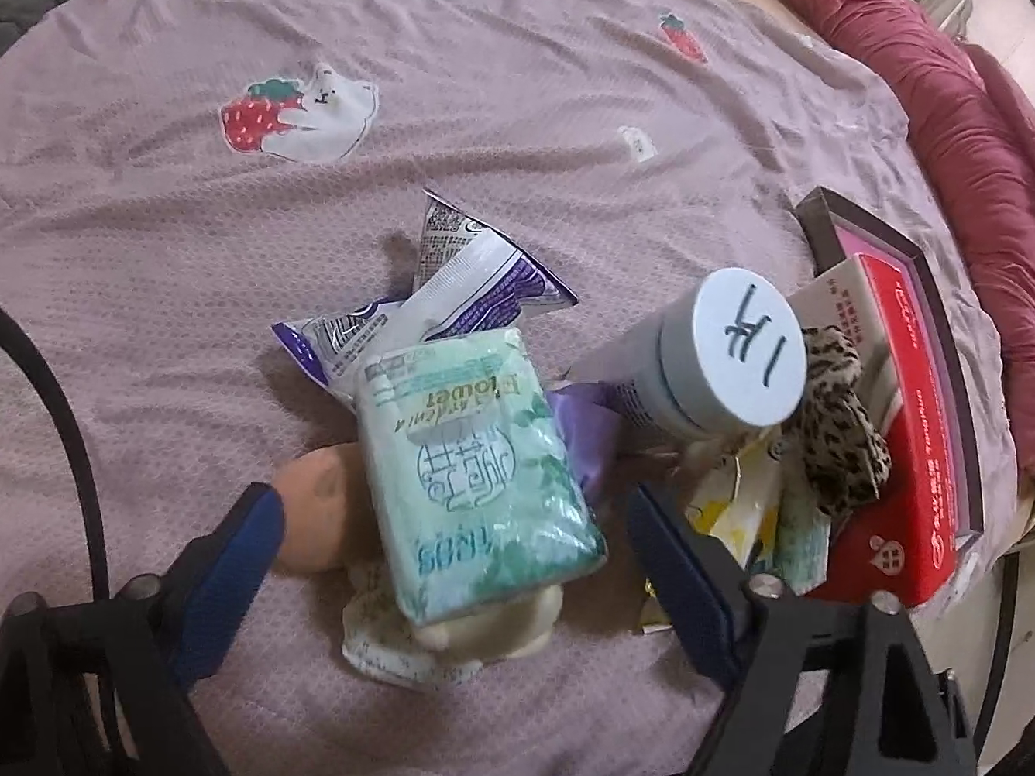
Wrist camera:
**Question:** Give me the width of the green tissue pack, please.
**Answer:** 5.2 cm

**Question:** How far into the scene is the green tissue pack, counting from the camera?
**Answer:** 10.8 cm

